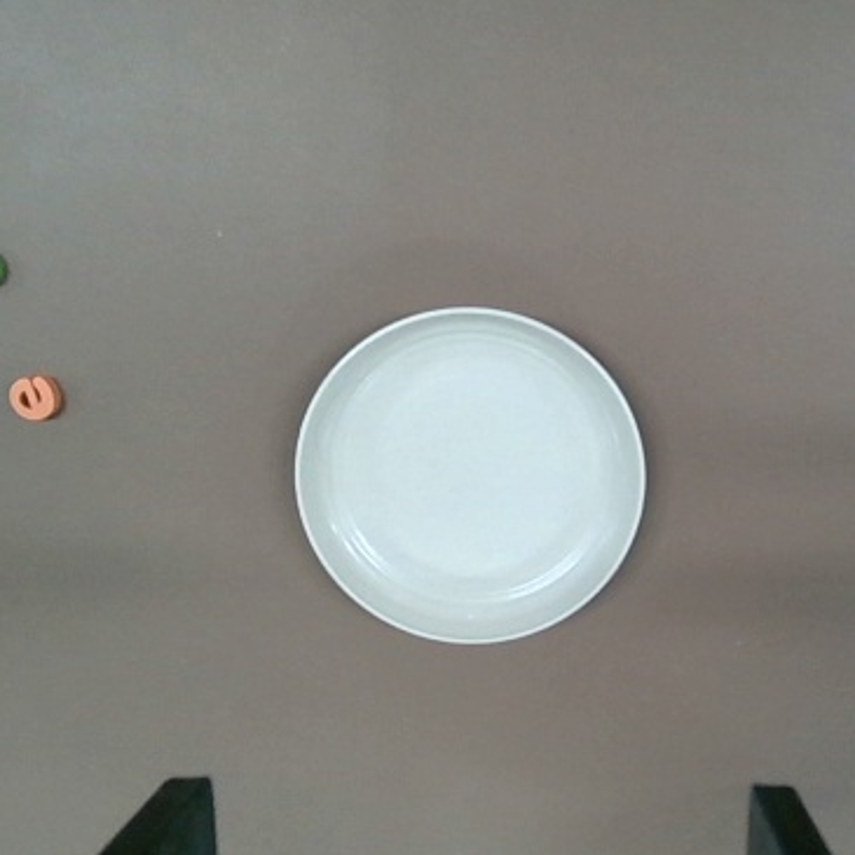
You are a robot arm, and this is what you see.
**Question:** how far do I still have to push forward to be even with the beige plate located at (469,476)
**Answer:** About 14.8 inches.

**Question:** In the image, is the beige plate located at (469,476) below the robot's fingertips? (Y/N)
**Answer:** N.

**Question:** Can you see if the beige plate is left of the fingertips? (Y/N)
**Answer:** Y.

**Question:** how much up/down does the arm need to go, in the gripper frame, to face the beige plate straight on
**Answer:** Up: 0.6 inches.

